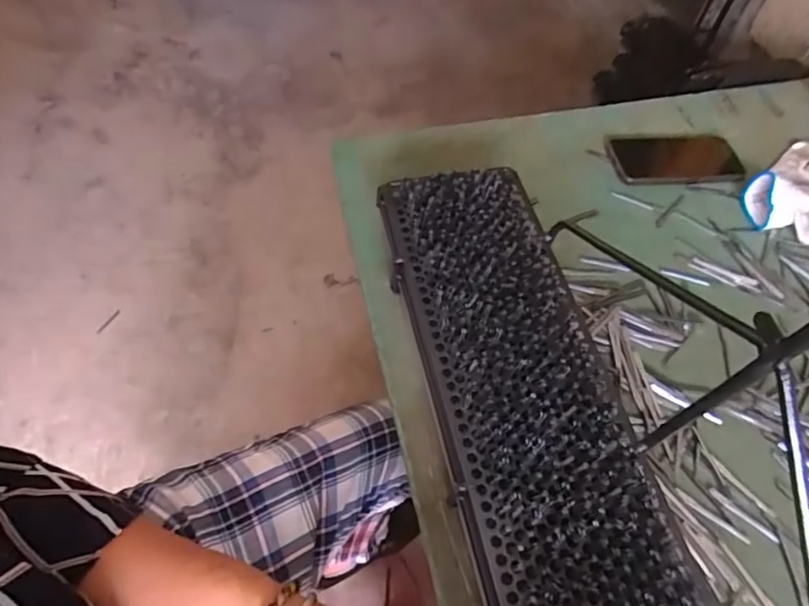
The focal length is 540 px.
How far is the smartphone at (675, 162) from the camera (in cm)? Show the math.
Edges: (610, 162), (738, 157)
Actual size across the view ≈ 15.7 cm
Size in pixels = √((738 - 610)² + (162 - 157)²) = 128 px
Depth = focal length · actual size / size in pixels = 540 · 15.7 / 128 = 66.2 cm
